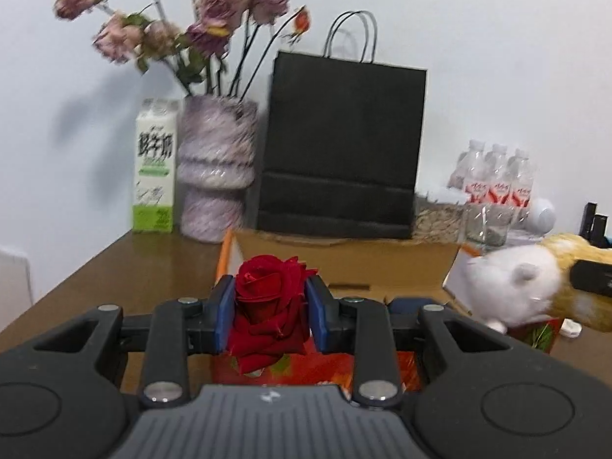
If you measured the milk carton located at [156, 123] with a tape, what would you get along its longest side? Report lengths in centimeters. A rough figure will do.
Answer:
I make the milk carton located at [156, 123] about 24cm.
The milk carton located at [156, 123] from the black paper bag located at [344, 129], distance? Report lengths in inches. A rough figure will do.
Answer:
Approximately 13in.
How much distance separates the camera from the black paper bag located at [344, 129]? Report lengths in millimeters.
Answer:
Around 585mm.
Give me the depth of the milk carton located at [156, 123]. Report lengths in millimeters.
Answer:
I'd estimate 606mm.
